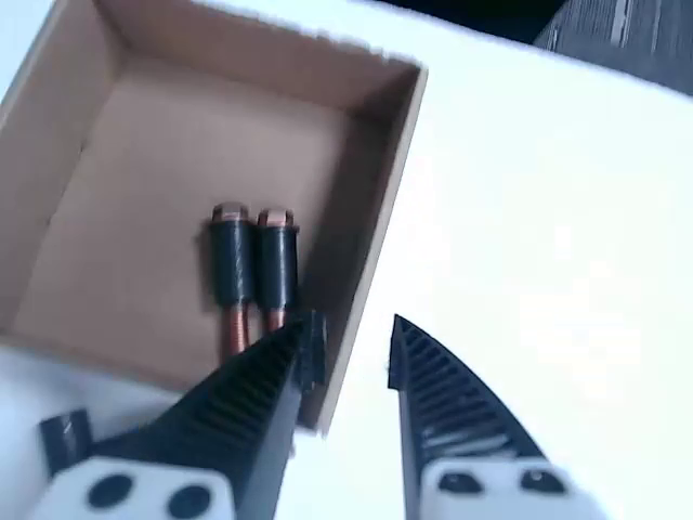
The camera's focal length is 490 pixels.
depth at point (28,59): 0.20 meters.
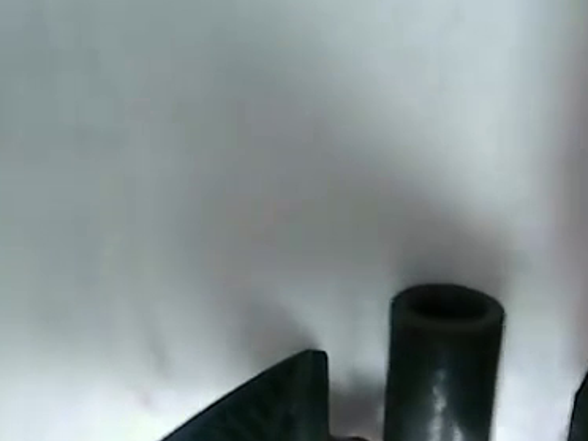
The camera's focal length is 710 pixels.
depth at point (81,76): 0.12 meters.
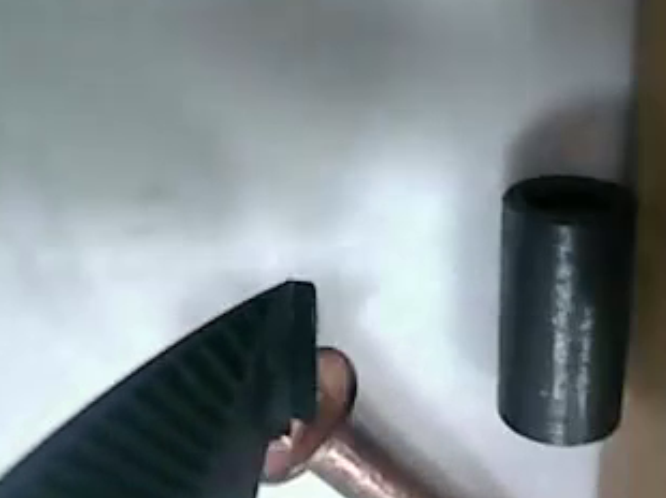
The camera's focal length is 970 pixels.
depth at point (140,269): 0.14 meters.
